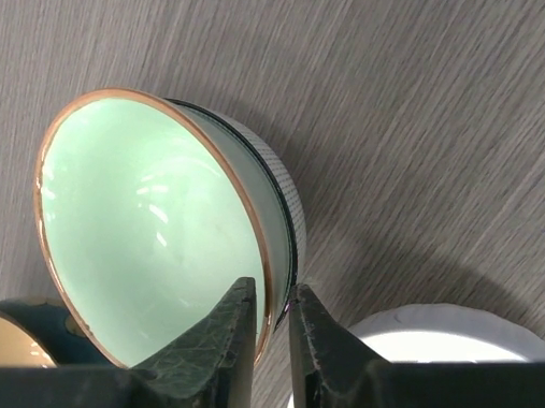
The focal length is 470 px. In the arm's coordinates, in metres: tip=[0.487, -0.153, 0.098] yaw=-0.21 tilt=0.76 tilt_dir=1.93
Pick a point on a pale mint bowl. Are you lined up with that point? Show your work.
Pale mint bowl: at (170, 219)
Spot straight below the gripper: (293, 277)
Error right in the picture ≈ -0.070 m
Error up in the picture ≈ 0.010 m
Picture right, in the arm's axes = (cos(yaw), sin(yaw)) = (cos(-0.21), sin(-0.21)) = (0.978, -0.208)
Picture up, in the arm's axes = (-sin(yaw), cos(yaw)) = (0.208, 0.978)
Move = error right · picture right + error up · picture up = -0.070 · (0.978, -0.208) + 0.010 · (0.208, 0.978) = (-0.066, 0.024) m
New position = tip + move = (0.487, -0.153) + (-0.066, 0.024) = (0.421, -0.129) m
Distance to move = √((-0.066)² + 0.024²) = 0.070 m
Lined up (within 0.02 m)? 0.070 ≥ 0.02, so no
